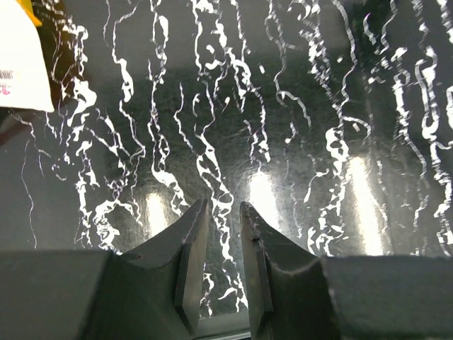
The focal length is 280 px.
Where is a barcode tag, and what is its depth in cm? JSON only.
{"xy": [24, 81], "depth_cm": 29.2}
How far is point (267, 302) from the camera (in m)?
0.066
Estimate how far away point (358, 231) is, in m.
0.346
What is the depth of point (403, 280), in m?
0.032
